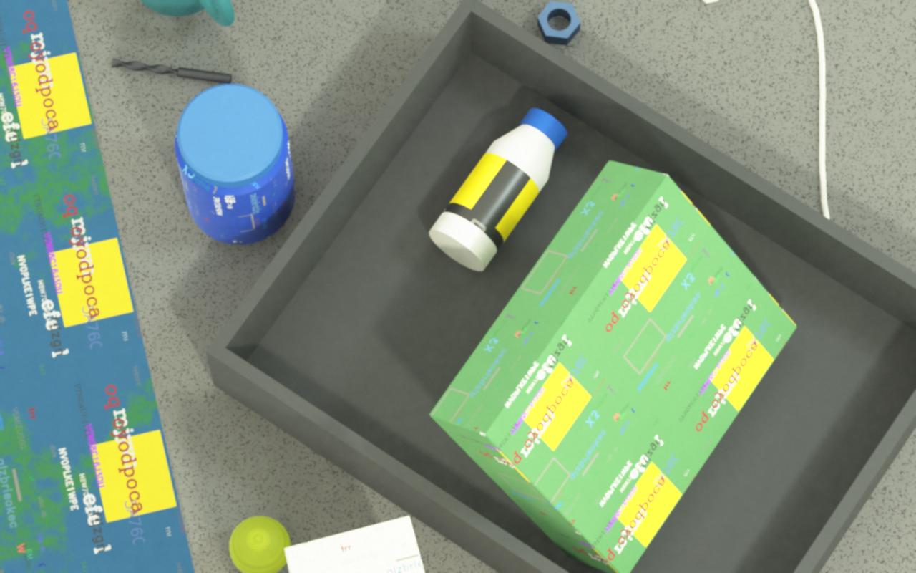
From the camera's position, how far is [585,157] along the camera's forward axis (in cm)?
244.1

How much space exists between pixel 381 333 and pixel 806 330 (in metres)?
0.282

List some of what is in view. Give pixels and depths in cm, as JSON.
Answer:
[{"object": "nut", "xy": [559, 11], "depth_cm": 247.0}, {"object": "box", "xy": [615, 368], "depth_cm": 227.1}]

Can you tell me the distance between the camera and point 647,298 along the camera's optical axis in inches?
89.64

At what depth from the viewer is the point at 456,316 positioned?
240.6 centimetres

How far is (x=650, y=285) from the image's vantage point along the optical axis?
227.6 centimetres

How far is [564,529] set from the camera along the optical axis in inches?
90.36

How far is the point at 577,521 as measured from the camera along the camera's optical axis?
227.5 cm

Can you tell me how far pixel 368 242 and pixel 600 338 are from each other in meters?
0.230

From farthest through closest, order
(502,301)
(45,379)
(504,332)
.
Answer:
(45,379) > (502,301) > (504,332)

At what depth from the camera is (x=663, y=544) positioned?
7.729 feet

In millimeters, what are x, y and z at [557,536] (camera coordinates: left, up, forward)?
(-64, -160, 2322)

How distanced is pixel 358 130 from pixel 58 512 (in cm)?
97.1

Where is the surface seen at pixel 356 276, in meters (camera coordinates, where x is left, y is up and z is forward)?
(0.068, 0.006, 2.415)

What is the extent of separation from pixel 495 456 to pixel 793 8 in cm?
43.0

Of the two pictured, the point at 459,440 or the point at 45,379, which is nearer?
the point at 459,440

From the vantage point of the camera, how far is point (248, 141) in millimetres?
2319

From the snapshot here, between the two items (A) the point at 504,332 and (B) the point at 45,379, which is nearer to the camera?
(A) the point at 504,332
